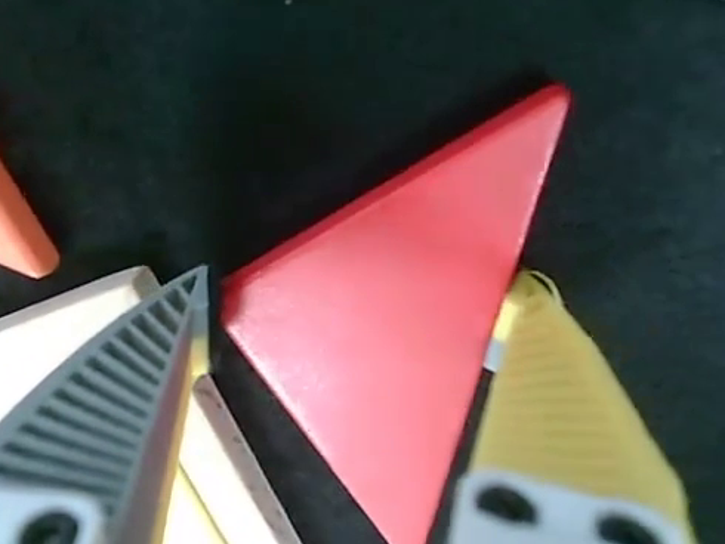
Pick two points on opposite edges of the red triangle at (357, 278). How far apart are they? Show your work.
Physical size ≈ 3.9 cm
Edge pixels: (272, 251), (492, 322)
Size in pixels = √((492 − 272)² + (322 − 251)²) = 231 px
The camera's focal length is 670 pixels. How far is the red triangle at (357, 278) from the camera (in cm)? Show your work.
Depth = focal length × physical size ÷ size in pixels = 670 × 3.9 ÷ 231 = 11.3 cm
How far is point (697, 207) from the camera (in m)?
0.106
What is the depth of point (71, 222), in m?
0.126
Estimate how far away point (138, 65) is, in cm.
11.3
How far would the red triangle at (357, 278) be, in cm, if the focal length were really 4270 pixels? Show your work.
Depth = focal length × physical size ÷ size in pixels = 4270 × 3.9 ÷ 231 = 72.1 cm
